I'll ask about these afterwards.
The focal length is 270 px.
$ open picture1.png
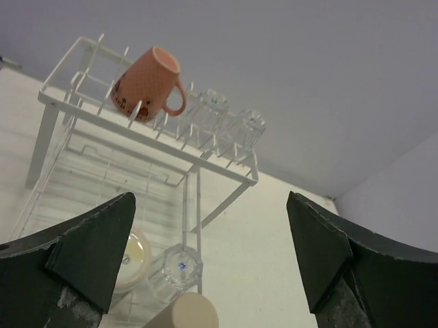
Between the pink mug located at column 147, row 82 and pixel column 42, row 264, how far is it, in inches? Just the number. 12.1
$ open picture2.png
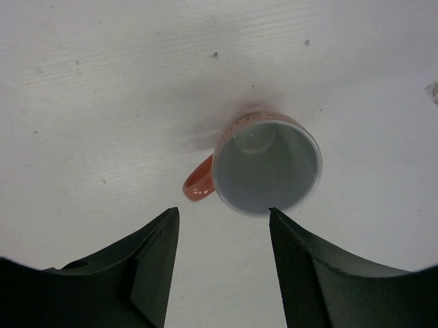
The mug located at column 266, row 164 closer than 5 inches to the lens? No.
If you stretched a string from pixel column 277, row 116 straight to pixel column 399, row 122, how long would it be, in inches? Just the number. 6.0
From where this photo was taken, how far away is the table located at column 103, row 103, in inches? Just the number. 9.1
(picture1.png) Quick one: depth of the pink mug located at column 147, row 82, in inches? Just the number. 13.3
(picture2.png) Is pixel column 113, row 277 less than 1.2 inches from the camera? No.
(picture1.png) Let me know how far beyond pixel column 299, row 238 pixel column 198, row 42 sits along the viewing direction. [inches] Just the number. 19.6
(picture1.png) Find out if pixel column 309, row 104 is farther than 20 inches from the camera Yes.
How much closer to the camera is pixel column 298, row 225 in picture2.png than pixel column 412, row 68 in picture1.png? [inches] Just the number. 23.3
